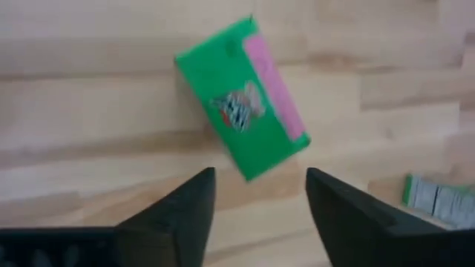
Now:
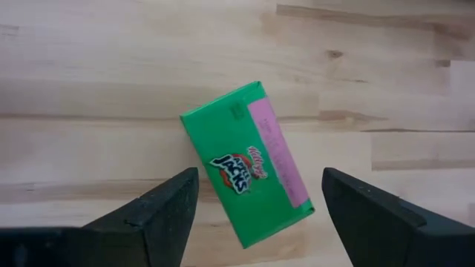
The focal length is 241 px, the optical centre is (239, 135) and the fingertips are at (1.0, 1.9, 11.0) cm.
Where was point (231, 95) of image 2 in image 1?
[224, 31]
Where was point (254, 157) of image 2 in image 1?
[252, 94]
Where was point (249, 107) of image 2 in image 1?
[244, 42]
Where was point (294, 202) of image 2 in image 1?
[291, 137]
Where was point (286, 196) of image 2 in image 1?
[284, 131]
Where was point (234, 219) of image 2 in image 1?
[236, 155]
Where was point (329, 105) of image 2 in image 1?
[318, 47]
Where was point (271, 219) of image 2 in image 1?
[270, 154]
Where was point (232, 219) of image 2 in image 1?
[235, 155]
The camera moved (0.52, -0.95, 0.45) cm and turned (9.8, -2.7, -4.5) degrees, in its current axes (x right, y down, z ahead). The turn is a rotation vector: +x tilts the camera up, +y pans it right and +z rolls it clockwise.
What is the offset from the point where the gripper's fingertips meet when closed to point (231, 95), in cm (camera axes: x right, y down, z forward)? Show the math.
Same point in image 1: (224, 31)
Lens distortion: small
Without the rotation = (224, 31) rotated by (-9.8, 2.7, 4.5) degrees = (242, 77)
Shift in y = 77 - 95 = -18 px
Pixels from centre = 77 - 135 = -58 px
Depth = (focal length * move down - pixels from centre * move ahead) / shift = (241 * (-0.95) - (-58) * 0.45) / (-18) = (-228.95 - (-26.1)) / (-18) = -202.85 / (-18) = 11.3 cm
Right of the camera = (x - centre x) * depth / focal length = (231 - 239) * 11.3 / 241 = -0.4 cm
Down from the camera = (y - centre y) * depth / focal length = (95 - 135) * 11.3 / 241 = -1.9 cm
From the fingertips = (right, down, depth) - fingertips = (-0.4, -1.9, 11.3) - (1.0, 1.9, 11.0) = (-1.4, -3.8, 0.3) cm
Is that point where the fingertips would close? no
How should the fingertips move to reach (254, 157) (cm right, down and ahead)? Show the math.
Same point in image 1: (252, 94)
Lens distortion: small
Without the rotation = (252, 94) rotated by (-9.8, 2.7, 4.5) degrees = (265, 137)
Shift in y = 137 - 157 = -20 px
Pixels from centre = 137 - 135 = 2 px
Depth = (focal length * move down - pixels from centre * move ahead) / shift = (241 * (-0.95) - 2 * 0.45) / (-20) = (-228.95 - 0.9) / (-20) = -229.85 / (-20) = 11.5 cm
Right of the camera = (x - centre x) * depth / focal length = (254 - 239) * 11.5 / 241 = 0.7 cm
Down from the camera = (y - centre y) * depth / focal length = (157 - 135) * 11.5 / 241 = 1.0 cm
From the fingertips = (right, down, depth) - fingertips = (0.7, 1.0, 11.5) - (1.0, 1.9, 11.0) = (-0.3, -0.9, 0.5) cm
Is that point where the fingertips would close? maybe
